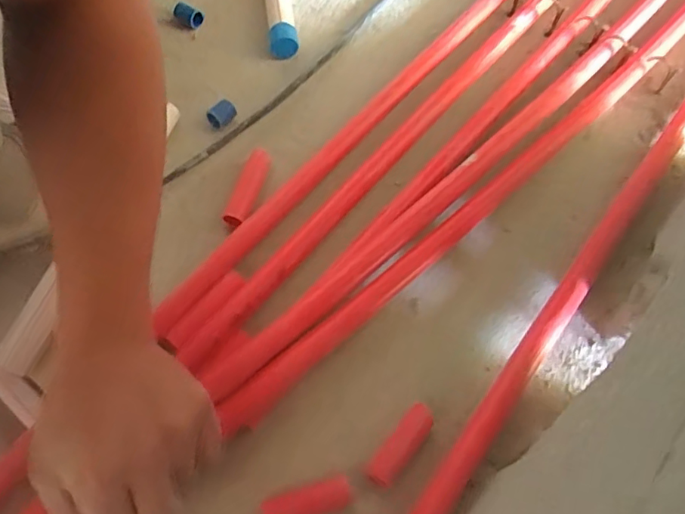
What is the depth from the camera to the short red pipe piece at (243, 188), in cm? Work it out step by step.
Edge pixels: (264, 150), (230, 228)
Actual size parallel to the image plane ≈ 7.4 cm
Size in the image = √((264 − 230)² + (228 − 150)²) = 85 px
Focal length ≈ 540 px
Depth = focal length × actual size ÷ size in the image = 540 × 7.4 ÷ 85 = 47.0 cm
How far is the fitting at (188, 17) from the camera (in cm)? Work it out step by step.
Edge pixels: (173, 8), (202, 24)
Actual size parallel to the image plane ≈ 3.4 cm
Size in the image = √((202 − 173)² + (24 − 8)²) = 33 px
Depth = focal length × actual size ÷ size in the image = 540 × 3.4 ÷ 33 = 55.6 cm
